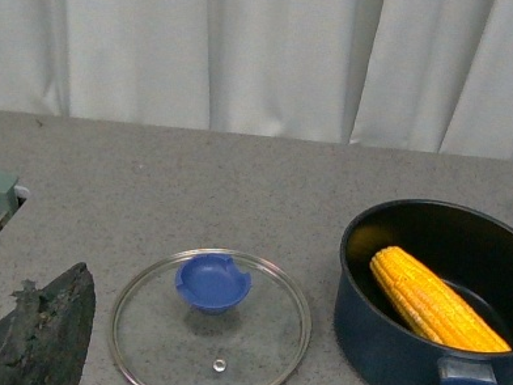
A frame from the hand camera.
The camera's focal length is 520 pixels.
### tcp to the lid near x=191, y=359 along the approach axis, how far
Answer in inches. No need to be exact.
Approximately 8 in.

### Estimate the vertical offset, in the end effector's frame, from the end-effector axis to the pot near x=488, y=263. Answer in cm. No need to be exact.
Move 22 cm down.

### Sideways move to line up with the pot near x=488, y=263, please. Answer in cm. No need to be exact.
Close to 19 cm to the right.

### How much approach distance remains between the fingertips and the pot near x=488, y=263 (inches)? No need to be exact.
I'd say 11 in.

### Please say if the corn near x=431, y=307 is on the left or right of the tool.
Right, that's it.

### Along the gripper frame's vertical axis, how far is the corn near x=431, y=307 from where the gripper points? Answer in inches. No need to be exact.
It's 8 in down in the gripper's frame.

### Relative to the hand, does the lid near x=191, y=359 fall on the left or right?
Left, that's it.

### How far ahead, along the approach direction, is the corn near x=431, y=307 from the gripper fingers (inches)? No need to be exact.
9 in forward.

